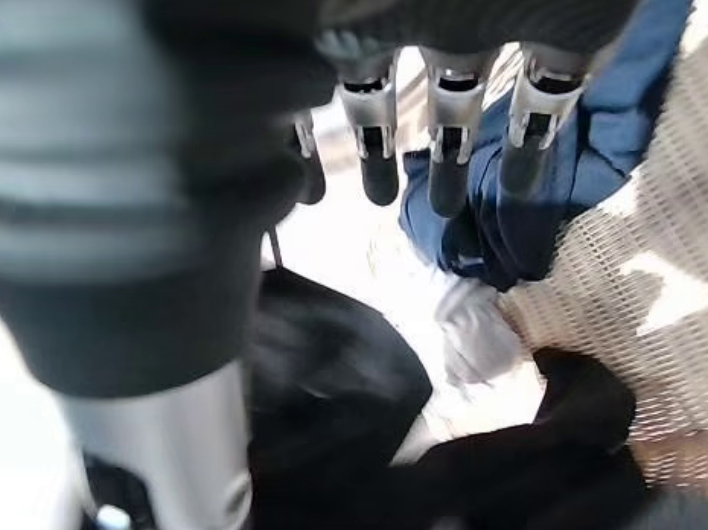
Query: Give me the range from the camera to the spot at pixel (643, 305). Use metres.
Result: 0.335 metres
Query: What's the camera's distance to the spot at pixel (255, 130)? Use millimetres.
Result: 59 millimetres
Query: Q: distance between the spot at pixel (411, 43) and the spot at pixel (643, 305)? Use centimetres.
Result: 33.2 centimetres
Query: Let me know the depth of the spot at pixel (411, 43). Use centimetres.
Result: 7.7 centimetres
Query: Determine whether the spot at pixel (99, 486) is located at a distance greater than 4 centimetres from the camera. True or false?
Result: true
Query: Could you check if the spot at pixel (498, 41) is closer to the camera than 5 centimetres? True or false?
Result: false
